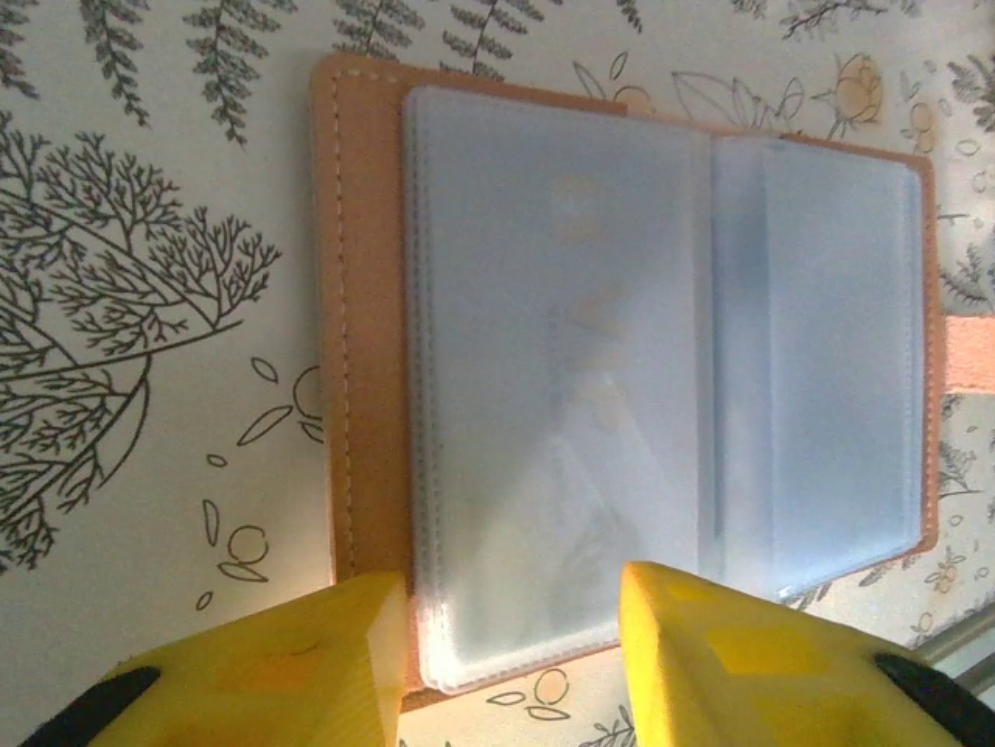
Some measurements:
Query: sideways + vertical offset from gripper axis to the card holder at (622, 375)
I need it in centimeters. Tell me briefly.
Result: You'd move 2.0 cm to the right and 2.4 cm up.
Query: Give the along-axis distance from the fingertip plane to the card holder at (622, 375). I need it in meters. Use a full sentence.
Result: Measured along the approach axis, the fingertips are short of the card holder at (622, 375) by 0.030 m.
